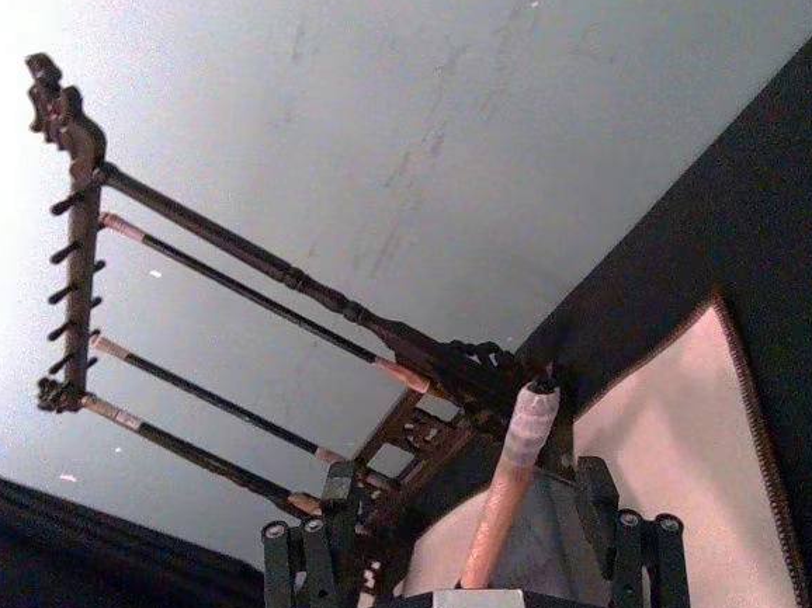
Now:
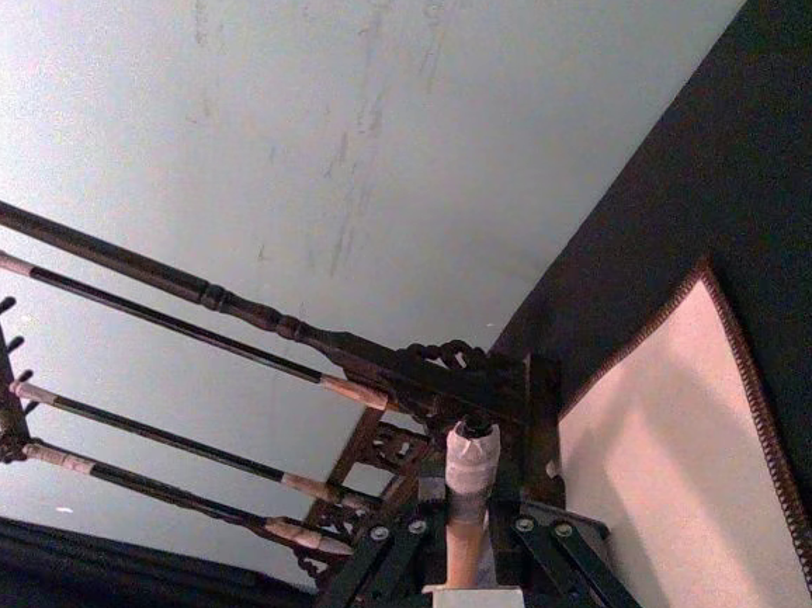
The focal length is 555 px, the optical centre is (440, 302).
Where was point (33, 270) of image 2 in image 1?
[145, 237]
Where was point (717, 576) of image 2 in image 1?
[708, 537]
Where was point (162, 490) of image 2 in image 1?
[200, 454]
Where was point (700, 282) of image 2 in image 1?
[711, 308]
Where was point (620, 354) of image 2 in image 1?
[633, 367]
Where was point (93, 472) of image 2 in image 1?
[140, 429]
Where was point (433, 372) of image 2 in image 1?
[470, 366]
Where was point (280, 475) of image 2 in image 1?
[314, 448]
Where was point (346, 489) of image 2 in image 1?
[370, 469]
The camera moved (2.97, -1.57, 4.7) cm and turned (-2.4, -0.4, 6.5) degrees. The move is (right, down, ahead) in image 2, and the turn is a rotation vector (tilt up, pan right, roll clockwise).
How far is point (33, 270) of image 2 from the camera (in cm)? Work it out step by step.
In image 1: (145, 237)
Lens distortion: small
Without the rotation = (145, 237) rotated by (2.4, 0.4, -6.5) degrees = (142, 247)
Shift in x = 142 - 33 = 109 px
Pixels from centre = 142 - 440 = -298 px
Depth = (focal length * move right - pixels from centre * move ahead) / shift = (555 * 2.97 - (-298) * 4.7) / 109 = (1648.35 - (-1400.6)) / 109 = 3048.95 / 109 = 28.0 cm
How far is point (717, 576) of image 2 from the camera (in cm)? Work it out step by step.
In image 1: (708, 537)
Lens distortion: small
Without the rotation = (708, 537) rotated by (2.4, 0.4, -6.5) degrees = (732, 479)
Shift in y = 479 - 576 = -97 px
Pixels from centre = 479 - 302 = 177 px
Depth = (focal length * move down - pixels from centre * move ahead) / shift = (555 * (-1.57) - 177 * 4.7) / (-97) = (-871.35 - 831.9) / (-97) = -1703.25 / (-97) = 17.6 cm
